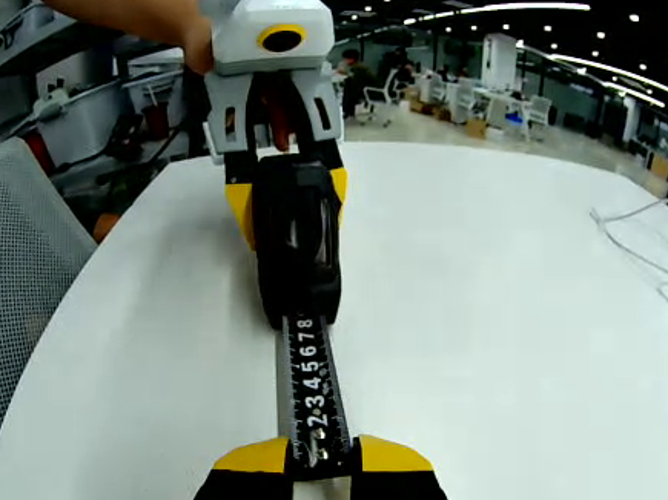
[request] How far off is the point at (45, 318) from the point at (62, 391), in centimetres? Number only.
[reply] 12
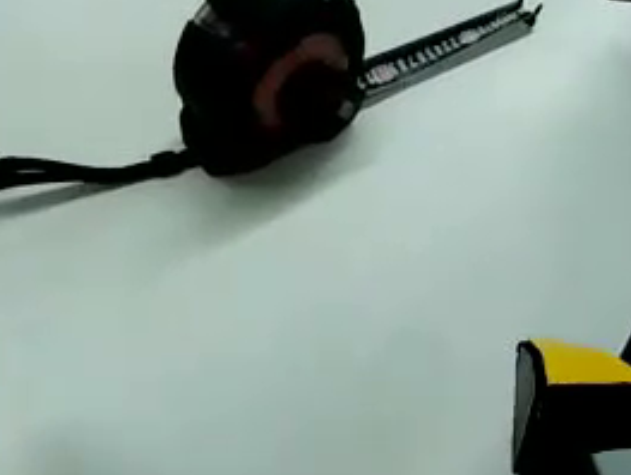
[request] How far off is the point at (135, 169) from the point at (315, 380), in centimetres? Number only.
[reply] 12
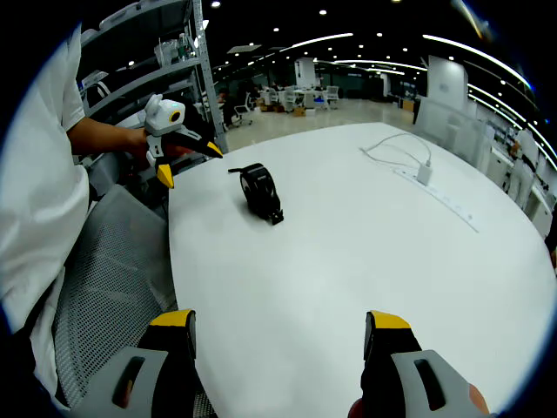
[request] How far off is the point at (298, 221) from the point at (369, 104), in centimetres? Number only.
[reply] 573
